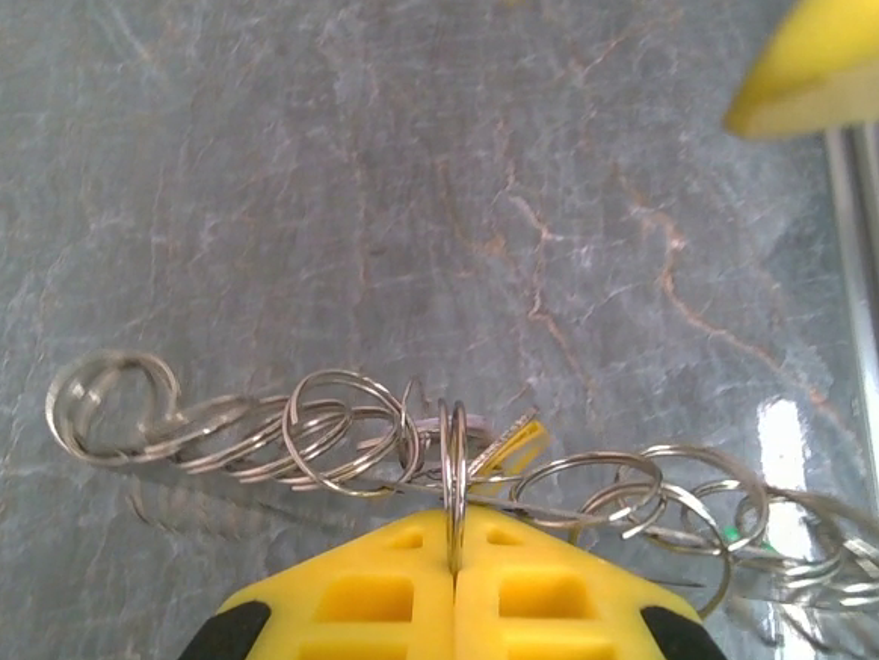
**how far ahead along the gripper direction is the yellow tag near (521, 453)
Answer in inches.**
Around 5.4 inches.

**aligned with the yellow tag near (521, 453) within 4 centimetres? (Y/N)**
N.

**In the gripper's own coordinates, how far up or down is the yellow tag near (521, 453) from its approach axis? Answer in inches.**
Down 3.6 inches.

